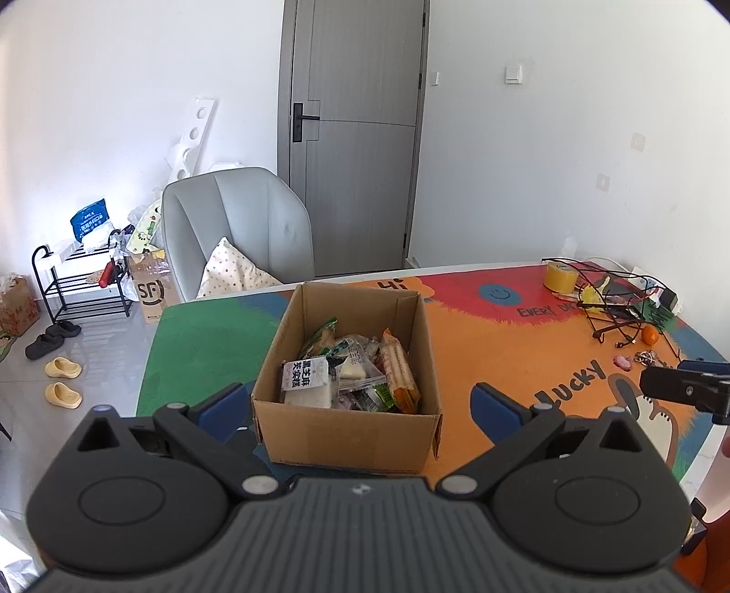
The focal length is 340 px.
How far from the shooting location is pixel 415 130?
6.301 feet

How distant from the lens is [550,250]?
1.137 metres

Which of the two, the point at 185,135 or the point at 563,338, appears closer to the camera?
the point at 563,338

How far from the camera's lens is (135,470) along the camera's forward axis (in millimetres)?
55

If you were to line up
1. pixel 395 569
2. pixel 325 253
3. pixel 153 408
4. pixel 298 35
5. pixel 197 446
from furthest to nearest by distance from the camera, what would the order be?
pixel 325 253
pixel 298 35
pixel 153 408
pixel 197 446
pixel 395 569

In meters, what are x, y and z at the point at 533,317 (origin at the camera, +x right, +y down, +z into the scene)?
(0.325, 0.023, 0.581)

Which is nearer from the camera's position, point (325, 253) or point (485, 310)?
point (485, 310)

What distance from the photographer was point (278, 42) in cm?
140.8

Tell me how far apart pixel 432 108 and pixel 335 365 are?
192.4 cm

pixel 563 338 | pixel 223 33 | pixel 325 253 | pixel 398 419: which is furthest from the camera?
pixel 325 253

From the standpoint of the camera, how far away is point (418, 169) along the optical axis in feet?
6.693

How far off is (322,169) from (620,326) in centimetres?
174.8

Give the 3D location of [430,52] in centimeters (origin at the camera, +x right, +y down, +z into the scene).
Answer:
(43.1, -153.5, 161.2)

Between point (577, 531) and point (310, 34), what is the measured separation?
6.889ft

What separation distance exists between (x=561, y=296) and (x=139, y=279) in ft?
5.990

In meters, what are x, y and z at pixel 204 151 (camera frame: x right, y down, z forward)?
(-0.859, -0.848, 1.600)

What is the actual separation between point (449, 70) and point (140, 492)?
6.712ft

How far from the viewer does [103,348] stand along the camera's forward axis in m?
1.461

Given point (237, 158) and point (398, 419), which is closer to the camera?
point (398, 419)

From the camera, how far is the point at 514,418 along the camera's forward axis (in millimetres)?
100

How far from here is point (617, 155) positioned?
29.93 inches

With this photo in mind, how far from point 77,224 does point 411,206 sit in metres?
2.094

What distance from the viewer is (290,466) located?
0.977 ft
